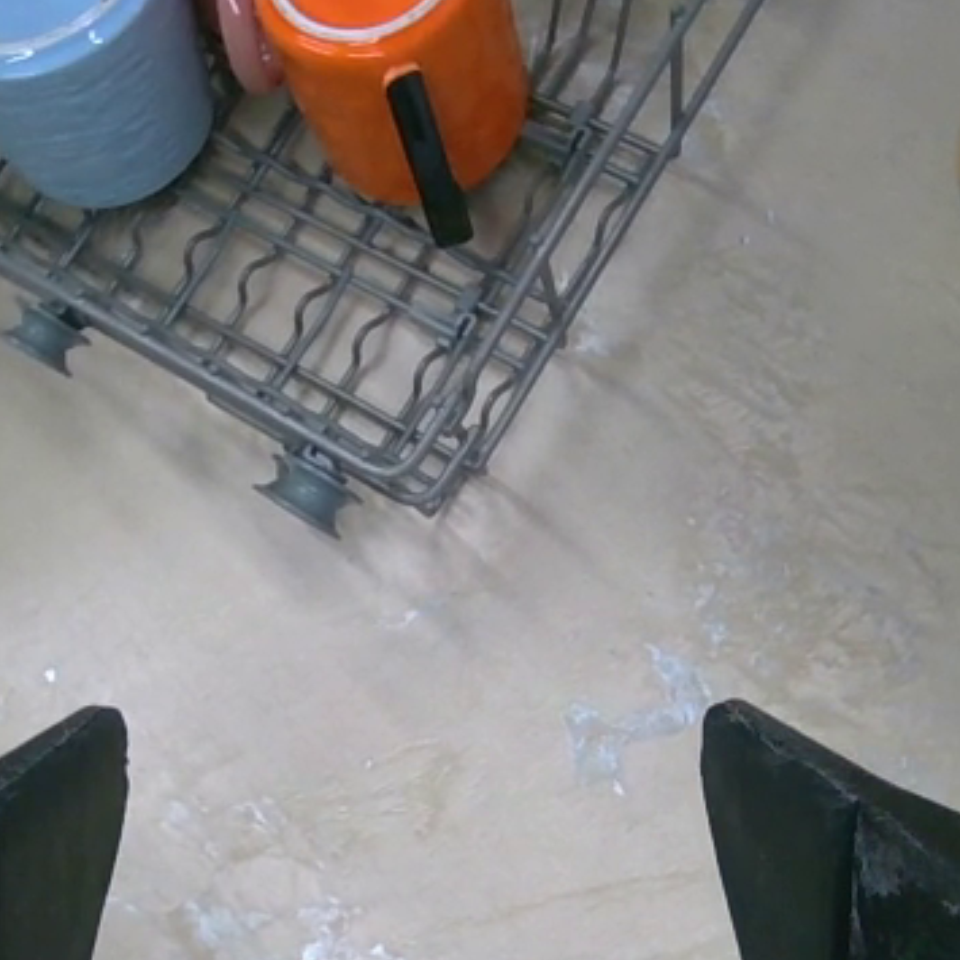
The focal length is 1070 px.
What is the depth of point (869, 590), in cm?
37.7
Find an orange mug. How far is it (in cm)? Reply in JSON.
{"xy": [393, 39], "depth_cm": 34.0}
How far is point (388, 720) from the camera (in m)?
0.412
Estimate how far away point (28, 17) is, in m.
0.363
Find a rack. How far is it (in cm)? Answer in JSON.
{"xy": [388, 352], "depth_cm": 42.8}
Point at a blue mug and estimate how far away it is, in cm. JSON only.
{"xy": [63, 55], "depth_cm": 36.2}
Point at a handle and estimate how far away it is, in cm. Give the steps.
Pixel: (412, 106)
Edges: (401, 70), (458, 245)
Apparent span = sqrt((458 - 401)^2 + (245 - 70)^2) = 184 px
True span ≈ 6.3 cm
Distance from the camera = focal length * true span / apparent span = 1070 * 6.3 / 184 = 36.6 cm
